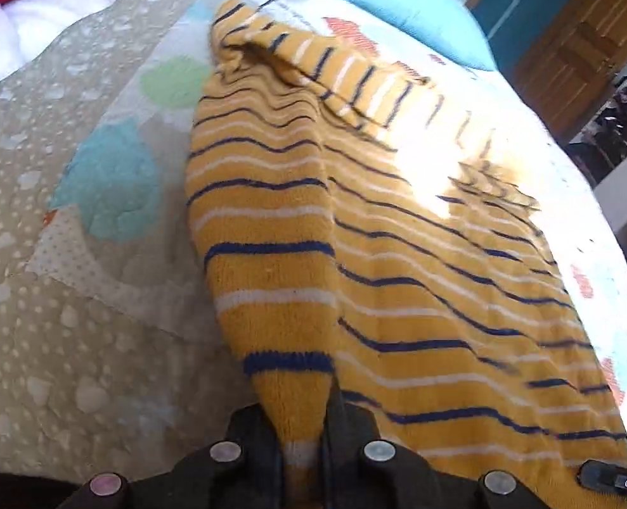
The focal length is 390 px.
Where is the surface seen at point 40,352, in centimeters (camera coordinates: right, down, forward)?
(-12.1, 4.2, 13.7)

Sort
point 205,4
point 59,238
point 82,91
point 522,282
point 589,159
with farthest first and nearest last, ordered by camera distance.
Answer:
1. point 589,159
2. point 205,4
3. point 522,282
4. point 82,91
5. point 59,238

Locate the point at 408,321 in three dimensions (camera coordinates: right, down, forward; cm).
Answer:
(5.2, 3.6, 20.4)

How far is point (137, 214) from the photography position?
186mm

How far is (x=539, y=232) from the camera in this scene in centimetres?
39.5

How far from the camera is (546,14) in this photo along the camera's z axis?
2528 mm

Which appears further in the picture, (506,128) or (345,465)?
(506,128)

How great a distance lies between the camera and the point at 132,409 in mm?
140

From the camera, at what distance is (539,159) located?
599 mm

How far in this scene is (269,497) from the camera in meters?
0.066

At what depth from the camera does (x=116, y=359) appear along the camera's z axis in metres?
0.148

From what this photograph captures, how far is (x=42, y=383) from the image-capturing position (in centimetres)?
13.1

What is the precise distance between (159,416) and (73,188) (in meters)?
0.124

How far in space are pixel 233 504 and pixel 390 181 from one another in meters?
0.279

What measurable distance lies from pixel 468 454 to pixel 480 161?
324 millimetres

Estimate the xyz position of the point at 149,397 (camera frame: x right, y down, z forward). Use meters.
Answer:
(-0.068, 0.059, 0.145)

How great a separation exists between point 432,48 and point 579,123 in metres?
2.276

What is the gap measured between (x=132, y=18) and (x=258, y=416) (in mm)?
399

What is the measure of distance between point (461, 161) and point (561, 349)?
8.56 inches

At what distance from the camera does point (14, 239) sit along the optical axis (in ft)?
0.478

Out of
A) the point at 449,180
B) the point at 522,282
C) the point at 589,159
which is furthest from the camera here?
the point at 589,159

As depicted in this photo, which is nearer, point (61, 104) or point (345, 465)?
point (345, 465)

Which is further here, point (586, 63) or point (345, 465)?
point (586, 63)
